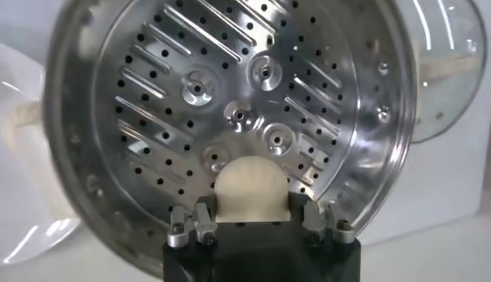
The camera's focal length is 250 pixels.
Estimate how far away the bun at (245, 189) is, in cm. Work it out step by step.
Physical span ≈ 6.7 cm
Edges: (214, 190), (288, 188)
Apparent span = √((288 − 214)² + (190 − 188)²) = 74 px
Distance = focal length × physical span ÷ apparent span = 250 × 6.7 ÷ 74 = 22.6 cm
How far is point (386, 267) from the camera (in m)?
0.57
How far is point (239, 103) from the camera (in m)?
0.26
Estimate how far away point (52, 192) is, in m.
0.20
